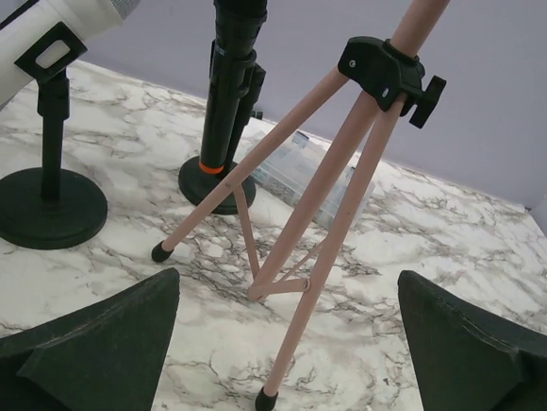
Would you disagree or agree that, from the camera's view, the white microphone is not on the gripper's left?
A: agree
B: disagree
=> B
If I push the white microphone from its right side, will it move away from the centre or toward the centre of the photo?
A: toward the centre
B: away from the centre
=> B
